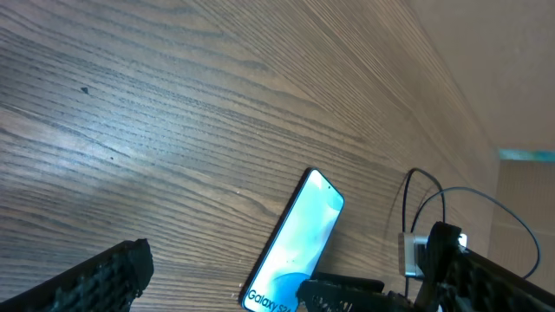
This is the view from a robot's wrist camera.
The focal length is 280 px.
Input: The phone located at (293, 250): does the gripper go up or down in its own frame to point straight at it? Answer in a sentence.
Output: Shift down.
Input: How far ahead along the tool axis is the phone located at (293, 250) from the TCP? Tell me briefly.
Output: Estimated 15.1 cm.
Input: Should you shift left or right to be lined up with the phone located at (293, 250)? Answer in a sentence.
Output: I'd say right.
